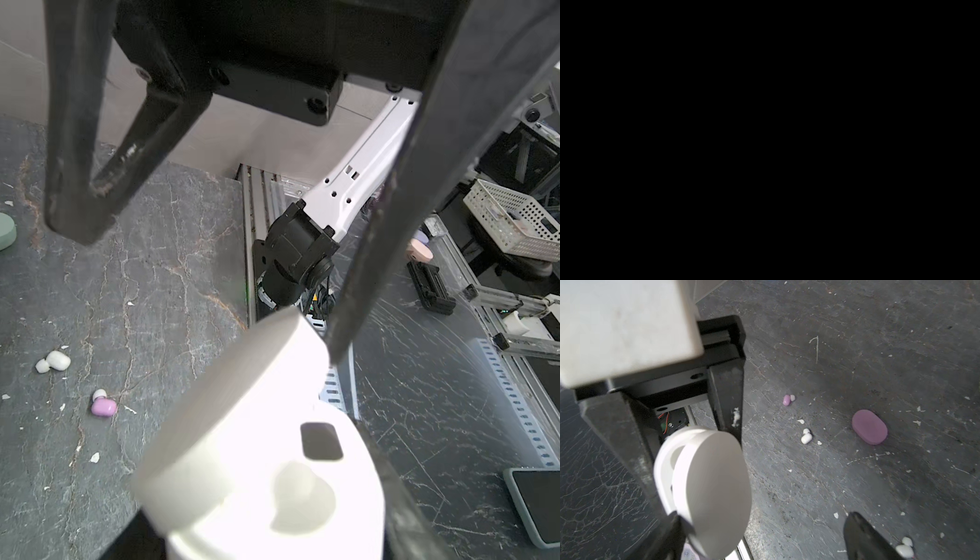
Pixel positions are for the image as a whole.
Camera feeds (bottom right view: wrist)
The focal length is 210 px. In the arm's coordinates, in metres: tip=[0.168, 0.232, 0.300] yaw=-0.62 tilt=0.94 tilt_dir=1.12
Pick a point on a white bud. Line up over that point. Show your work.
White bud: pixel (806, 437)
Where the gripper would land: (804, 514)
Gap right in the image ≈ 0.014 m
Gap up in the image ≈ 0.118 m
Image right, in the arm's axes = (cos(yaw), sin(yaw)) = (cos(-0.62), sin(-0.62)) = (0.814, -0.581)
Image up, in the arm's axes = (-sin(yaw), cos(yaw)) = (0.581, 0.814)
Move = gap right · image right + gap up · image up = 0.014 · (0.814, -0.581) + 0.118 · (0.581, 0.814) = (0.080, 0.088) m
Target = tip + move = (0.168, 0.232) + (0.080, 0.088) = (0.248, 0.320) m
Length of the move = √(0.080² + 0.088²) = 0.119 m
Lined up before moving (within 0.02 m)? 0.119 ≥ 0.02, so no
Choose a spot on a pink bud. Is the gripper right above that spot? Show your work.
Pink bud: pixel (787, 400)
Where the gripper would land: (804, 514)
Gap right in the image ≈ -0.017 m
Gap up in the image ≈ 0.194 m
Image right, in the arm's axes = (cos(yaw), sin(yaw)) = (cos(-0.62), sin(-0.62)) = (0.814, -0.581)
Image up, in the arm's axes = (-sin(yaw), cos(yaw)) = (0.581, 0.814)
Move = gap right · image right + gap up · image up = -0.017 · (0.814, -0.581) + 0.194 · (0.581, 0.814) = (0.099, 0.168) m
Target = tip + move = (0.168, 0.232) + (0.099, 0.168) = (0.267, 0.400) m
Length of the move = √(0.099² + 0.168²) = 0.195 m
Lined up (within 0.02 m)? 0.195 ≥ 0.02, so no
